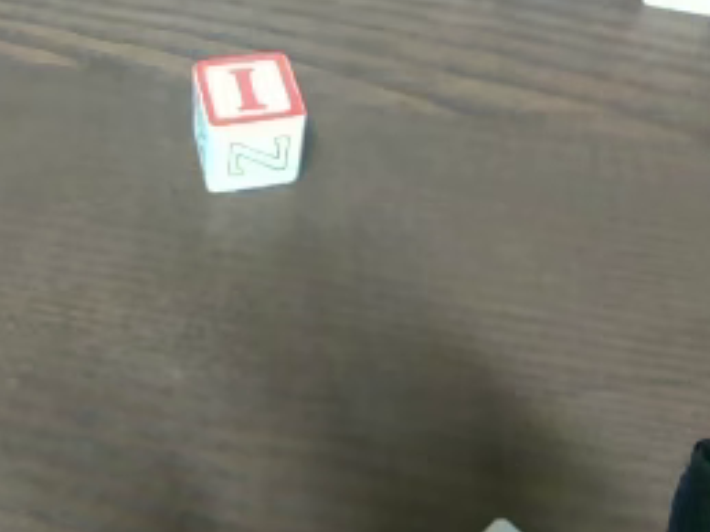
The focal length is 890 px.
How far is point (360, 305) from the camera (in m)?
0.26
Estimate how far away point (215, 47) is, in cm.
32.9
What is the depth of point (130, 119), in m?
0.30
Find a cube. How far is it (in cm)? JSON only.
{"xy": [248, 111], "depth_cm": 26.6}
